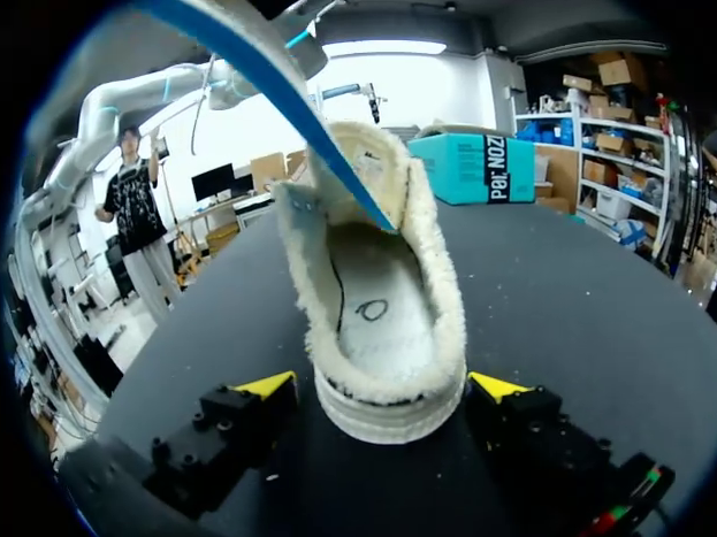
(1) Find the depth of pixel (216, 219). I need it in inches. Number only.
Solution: 118.3
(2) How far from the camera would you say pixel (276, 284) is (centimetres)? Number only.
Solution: 25.3
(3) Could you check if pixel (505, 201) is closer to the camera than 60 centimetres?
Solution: yes
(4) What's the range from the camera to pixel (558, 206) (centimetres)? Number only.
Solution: 137.1
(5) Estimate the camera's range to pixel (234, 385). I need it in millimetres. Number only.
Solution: 131
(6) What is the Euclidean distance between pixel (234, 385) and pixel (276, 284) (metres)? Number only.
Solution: 0.135
